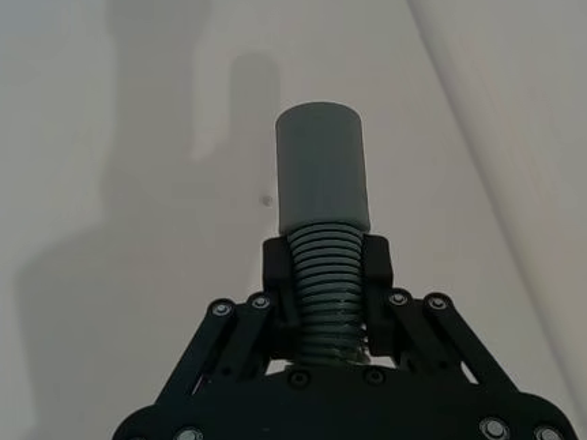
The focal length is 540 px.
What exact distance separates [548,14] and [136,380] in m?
0.279

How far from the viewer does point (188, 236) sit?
0.784ft

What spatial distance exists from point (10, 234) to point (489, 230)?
0.251 m

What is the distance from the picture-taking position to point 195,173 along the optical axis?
0.242 meters

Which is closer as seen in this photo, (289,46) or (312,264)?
(312,264)

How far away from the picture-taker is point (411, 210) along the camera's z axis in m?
0.293

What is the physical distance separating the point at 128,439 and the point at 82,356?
12.7cm

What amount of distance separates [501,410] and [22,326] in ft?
0.586

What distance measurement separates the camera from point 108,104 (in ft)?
0.746

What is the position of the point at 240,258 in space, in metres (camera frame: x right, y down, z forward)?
(-0.024, 0.017, 0.249)

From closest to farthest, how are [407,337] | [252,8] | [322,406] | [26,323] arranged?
[322,406]
[407,337]
[26,323]
[252,8]

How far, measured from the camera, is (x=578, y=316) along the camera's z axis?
0.335 metres

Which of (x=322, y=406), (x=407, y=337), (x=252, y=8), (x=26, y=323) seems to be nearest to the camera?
(x=322, y=406)

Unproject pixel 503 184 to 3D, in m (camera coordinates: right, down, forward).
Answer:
(0.128, -0.022, 0.323)

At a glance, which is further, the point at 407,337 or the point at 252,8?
the point at 252,8

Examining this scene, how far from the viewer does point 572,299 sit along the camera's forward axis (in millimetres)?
334

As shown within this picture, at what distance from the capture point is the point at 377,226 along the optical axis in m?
0.283

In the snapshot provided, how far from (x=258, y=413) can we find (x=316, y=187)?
0.074m

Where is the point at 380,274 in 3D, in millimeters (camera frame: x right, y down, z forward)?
(25, 15, 153)

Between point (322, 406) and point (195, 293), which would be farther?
point (195, 293)

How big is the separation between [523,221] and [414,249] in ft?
0.281

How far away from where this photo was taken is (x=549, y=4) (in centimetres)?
28.1

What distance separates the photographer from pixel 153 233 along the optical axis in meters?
0.232
